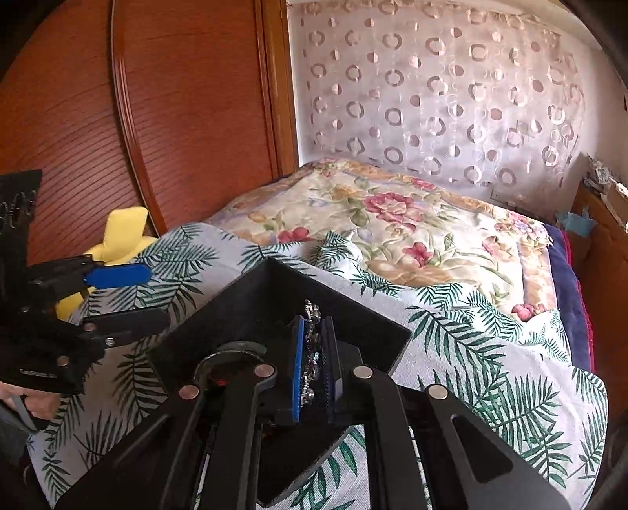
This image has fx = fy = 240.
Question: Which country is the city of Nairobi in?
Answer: Nairobi is in Kenya.

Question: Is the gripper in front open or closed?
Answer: The gripper in front is nearly closed, with its jaws around a shiny silvery item.

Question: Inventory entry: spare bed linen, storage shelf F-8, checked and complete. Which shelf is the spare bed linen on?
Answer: The spare bed linen is on shelf F-8.

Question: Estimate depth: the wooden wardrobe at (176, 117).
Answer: ~66.4 cm

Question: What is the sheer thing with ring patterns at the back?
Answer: A curtain

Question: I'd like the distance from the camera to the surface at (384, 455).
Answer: ~4.4 cm

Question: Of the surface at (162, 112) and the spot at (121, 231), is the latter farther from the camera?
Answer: Nope

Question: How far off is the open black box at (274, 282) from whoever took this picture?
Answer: ~19.4 cm

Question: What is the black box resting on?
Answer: The black box is resting on a bed covered with a leaf-patterned cloth.

